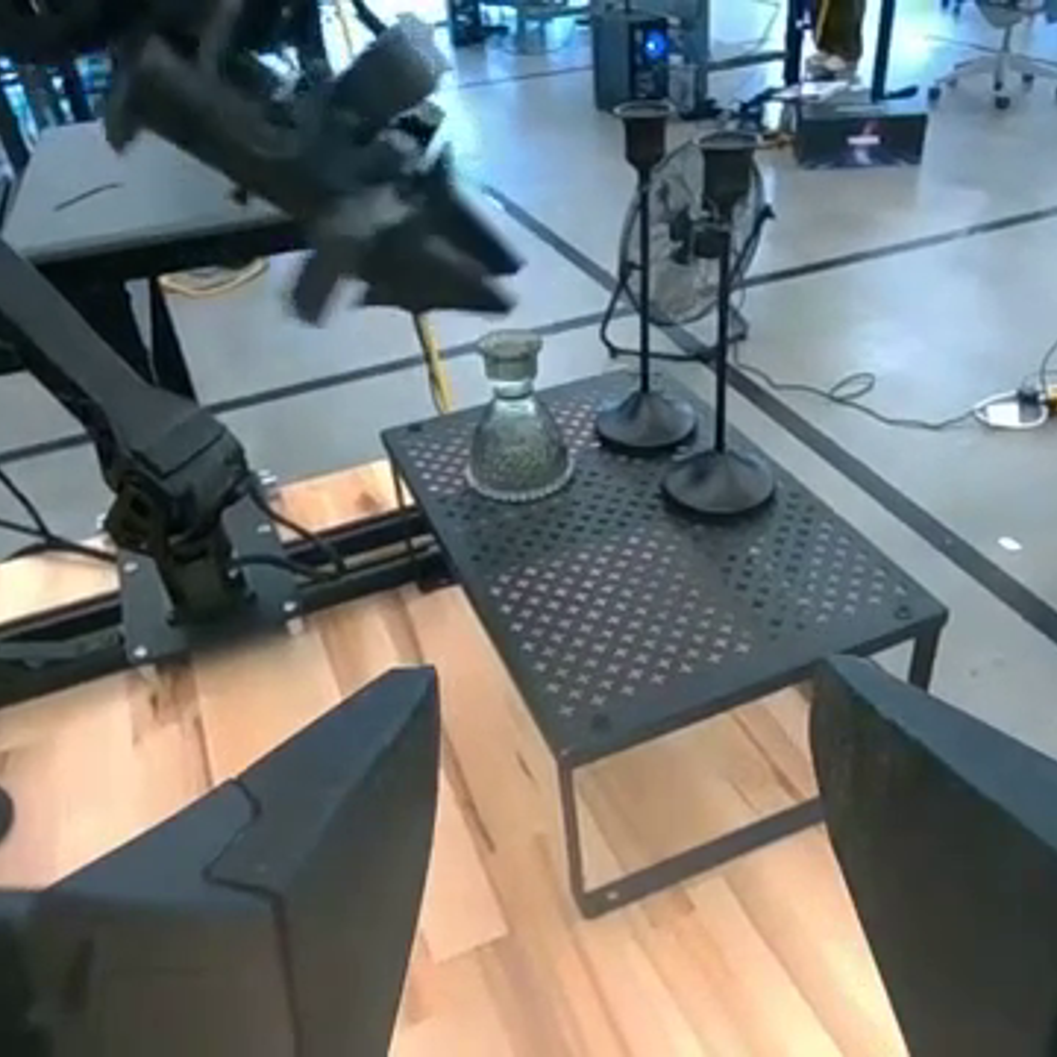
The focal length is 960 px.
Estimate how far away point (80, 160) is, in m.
1.297
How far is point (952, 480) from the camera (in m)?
2.249
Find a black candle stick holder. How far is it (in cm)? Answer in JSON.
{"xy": [717, 482], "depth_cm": 56.7}
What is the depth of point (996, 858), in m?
0.071
